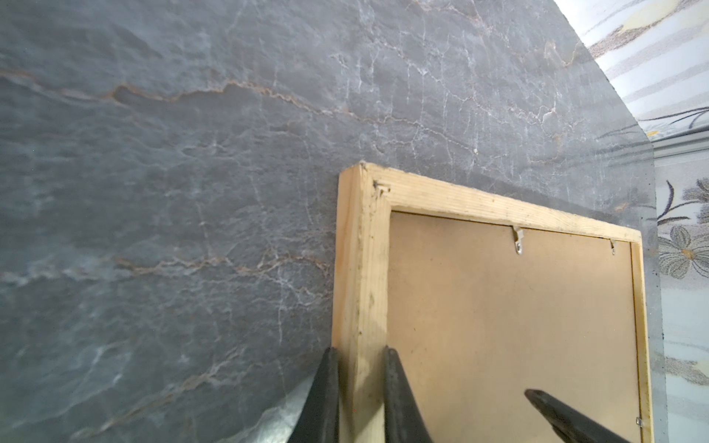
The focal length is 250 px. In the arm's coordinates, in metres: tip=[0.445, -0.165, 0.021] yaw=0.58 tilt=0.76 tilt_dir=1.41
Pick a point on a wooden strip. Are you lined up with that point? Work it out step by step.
Wooden strip: at (636, 246)
Where the gripper would land if lowered vertically: (360, 361)
Gap right in the image ≈ 0.433 m
Gap up in the image ≈ 0.033 m
Image right, in the arm's axes = (cos(yaw), sin(yaw)) = (cos(0.58), sin(0.58)) = (0.836, 0.548)
Image up, in the arm's axes = (-sin(yaw), cos(yaw)) = (-0.548, 0.836)
Move = gap right × image right + gap up × image up = 0.433 × (0.836, 0.548) + 0.033 × (-0.548, 0.836) = (0.344, 0.265) m
Target = tip + move = (0.445, -0.165) + (0.344, 0.265) = (0.789, 0.100) m
Length of the move = √(0.344² + 0.265²) = 0.434 m
Lined up (within 0.02 m)? 0.434 ≥ 0.02, so no
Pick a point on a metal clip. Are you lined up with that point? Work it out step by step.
Metal clip: at (515, 228)
Where the gripper would land if lowered vertically: (360, 361)
Gap right in the image ≈ 0.136 m
Gap up in the image ≈ 0.051 m
Image right, in the arm's axes = (cos(yaw), sin(yaw)) = (cos(0.58), sin(0.58)) = (0.836, 0.548)
Image up, in the arm's axes = (-sin(yaw), cos(yaw)) = (-0.548, 0.836)
Move = gap right × image right + gap up × image up = 0.136 × (0.836, 0.548) + 0.051 × (-0.548, 0.836) = (0.086, 0.117) m
Target = tip + move = (0.445, -0.165) + (0.086, 0.117) = (0.531, -0.048) m
Length of the move = √(0.086² + 0.117²) = 0.145 m
Lined up (within 0.02 m)? 0.145 ≥ 0.02, so no
